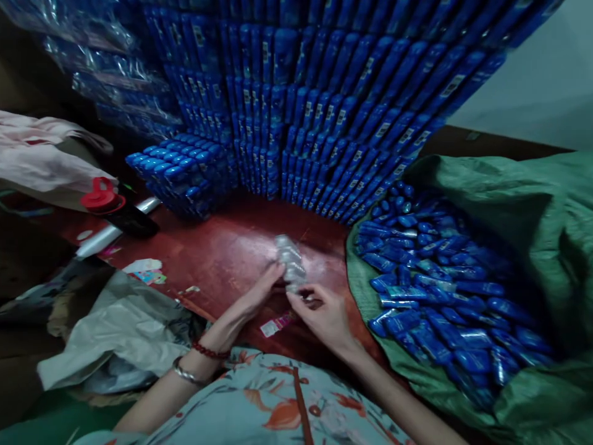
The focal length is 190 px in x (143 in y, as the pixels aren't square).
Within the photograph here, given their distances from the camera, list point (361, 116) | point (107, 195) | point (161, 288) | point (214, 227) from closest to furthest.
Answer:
point (361, 116), point (107, 195), point (161, 288), point (214, 227)

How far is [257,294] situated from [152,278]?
27.4 cm

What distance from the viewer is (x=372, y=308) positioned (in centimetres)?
41.2

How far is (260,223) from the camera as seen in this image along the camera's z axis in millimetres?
528

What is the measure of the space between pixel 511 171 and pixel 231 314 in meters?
0.579

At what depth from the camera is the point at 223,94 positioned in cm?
33.8

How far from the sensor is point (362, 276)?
1.456 ft

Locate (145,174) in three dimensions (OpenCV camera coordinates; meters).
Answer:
(-0.296, -0.126, 0.358)

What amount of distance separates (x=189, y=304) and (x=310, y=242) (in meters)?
0.321

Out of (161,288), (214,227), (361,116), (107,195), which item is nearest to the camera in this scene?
(361,116)

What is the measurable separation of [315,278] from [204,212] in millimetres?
348

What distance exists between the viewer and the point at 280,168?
0.474 metres

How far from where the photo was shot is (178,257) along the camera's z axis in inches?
17.41

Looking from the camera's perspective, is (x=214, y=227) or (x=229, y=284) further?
(x=214, y=227)

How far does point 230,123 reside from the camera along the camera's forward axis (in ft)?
1.298

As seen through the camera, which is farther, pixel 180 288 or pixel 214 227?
pixel 214 227

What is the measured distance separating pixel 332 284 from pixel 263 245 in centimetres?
19.9

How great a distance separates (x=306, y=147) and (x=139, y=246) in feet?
1.614

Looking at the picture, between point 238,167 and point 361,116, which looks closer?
point 361,116

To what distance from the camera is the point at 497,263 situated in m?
0.437

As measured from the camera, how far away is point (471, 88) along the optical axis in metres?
0.224

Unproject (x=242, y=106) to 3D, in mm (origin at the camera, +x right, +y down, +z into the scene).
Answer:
(-102, -285, 350)

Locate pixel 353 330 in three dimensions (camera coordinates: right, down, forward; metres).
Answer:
(0.109, 0.278, 0.388)
